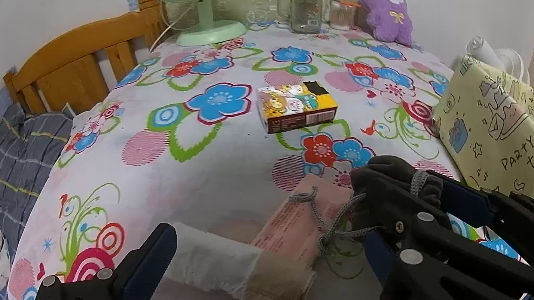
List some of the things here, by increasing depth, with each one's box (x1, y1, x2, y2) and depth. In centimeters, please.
pink paper card: [250, 174, 353, 267], 14.1 cm
yellow small box: [257, 81, 338, 134], 21.4 cm

